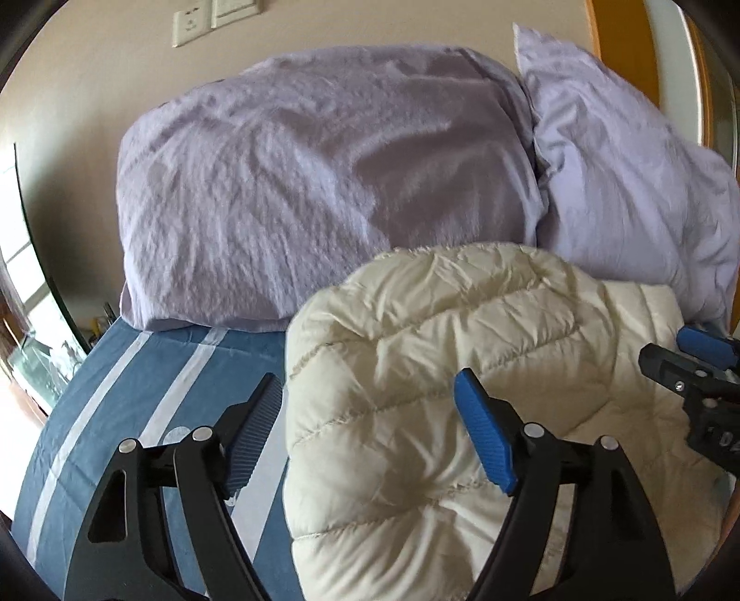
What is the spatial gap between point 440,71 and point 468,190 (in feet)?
0.45

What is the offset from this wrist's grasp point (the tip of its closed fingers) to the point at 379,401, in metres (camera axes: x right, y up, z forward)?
(0.005, -0.012, -0.004)

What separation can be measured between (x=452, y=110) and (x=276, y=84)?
0.18 m

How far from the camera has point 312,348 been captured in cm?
15.9

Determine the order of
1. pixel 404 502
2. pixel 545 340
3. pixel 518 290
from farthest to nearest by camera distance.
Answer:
pixel 518 290
pixel 545 340
pixel 404 502

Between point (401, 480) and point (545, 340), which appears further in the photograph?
point (545, 340)

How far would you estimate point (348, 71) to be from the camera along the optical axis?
8.30 inches

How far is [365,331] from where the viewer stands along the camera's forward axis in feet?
0.52

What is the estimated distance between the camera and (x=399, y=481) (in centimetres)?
10.1

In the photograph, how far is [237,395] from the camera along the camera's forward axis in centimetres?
24.0

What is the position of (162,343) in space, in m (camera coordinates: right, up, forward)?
(-0.272, -0.056, 0.299)

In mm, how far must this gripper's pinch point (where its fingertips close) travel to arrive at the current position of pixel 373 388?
7

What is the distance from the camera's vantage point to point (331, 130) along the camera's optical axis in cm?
22.7

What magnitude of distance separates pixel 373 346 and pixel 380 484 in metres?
0.07

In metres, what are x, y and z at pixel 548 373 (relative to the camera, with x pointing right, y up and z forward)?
(0.089, -0.036, 0.119)

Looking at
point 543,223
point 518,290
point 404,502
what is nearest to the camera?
point 404,502

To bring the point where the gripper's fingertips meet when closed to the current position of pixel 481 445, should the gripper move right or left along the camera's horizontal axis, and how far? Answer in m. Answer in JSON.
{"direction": "right", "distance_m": 0.038}

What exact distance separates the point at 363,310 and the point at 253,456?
106 mm

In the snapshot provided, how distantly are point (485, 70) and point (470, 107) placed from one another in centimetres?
6.7

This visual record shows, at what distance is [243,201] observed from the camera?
0.788ft

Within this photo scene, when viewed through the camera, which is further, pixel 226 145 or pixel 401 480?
pixel 226 145

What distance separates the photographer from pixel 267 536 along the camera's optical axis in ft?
0.45

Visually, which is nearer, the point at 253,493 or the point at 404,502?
the point at 404,502

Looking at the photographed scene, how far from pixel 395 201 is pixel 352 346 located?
143 mm

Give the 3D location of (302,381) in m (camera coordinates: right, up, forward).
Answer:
(-0.037, -0.044, 0.149)

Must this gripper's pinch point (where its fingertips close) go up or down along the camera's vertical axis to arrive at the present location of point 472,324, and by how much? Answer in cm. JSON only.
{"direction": "up", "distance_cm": 2.2}

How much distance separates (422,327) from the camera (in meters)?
0.15
